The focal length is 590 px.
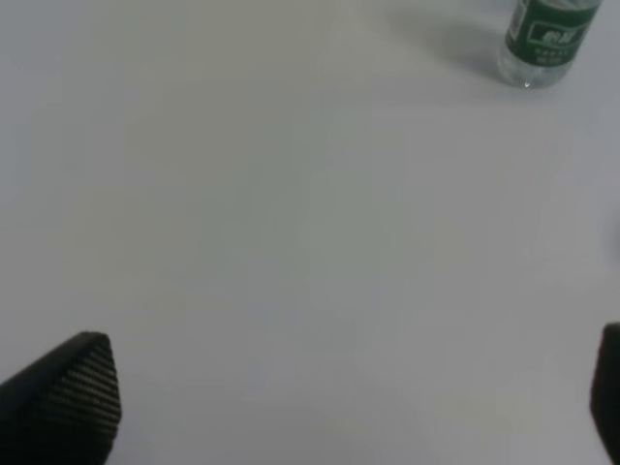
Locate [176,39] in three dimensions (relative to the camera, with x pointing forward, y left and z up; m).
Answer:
(0.502, 0.118, 0.167)

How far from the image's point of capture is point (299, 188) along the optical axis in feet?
1.343

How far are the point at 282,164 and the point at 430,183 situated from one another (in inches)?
4.19

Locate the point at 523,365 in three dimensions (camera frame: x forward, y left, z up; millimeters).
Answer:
(338, -118, -74)

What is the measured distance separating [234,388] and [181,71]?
274 millimetres

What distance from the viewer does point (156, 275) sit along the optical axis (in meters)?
0.366

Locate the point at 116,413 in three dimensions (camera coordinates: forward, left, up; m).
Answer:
(0.127, 0.043, -0.038)

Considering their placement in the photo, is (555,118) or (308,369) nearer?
(308,369)

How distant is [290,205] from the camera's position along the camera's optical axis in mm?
400

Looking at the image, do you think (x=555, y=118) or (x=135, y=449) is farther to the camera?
(x=555, y=118)

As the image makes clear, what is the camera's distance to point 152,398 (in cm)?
32.1

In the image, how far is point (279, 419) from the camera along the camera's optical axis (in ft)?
1.034

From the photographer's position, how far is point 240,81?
473mm

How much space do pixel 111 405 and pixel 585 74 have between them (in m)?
0.483

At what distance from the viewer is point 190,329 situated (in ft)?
1.132

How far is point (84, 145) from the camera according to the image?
1.400 ft

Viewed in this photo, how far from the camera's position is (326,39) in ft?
1.669

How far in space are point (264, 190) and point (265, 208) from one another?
16 mm

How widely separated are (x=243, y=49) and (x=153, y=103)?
0.093m

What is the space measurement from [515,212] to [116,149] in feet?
0.933
